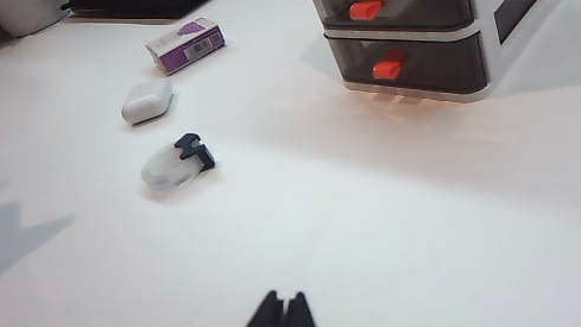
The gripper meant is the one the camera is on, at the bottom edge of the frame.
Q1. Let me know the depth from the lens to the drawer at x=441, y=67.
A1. 378 millimetres

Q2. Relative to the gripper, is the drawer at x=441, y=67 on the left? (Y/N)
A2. N

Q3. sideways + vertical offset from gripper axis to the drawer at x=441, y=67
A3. right: 75 millimetres, down: 94 millimetres

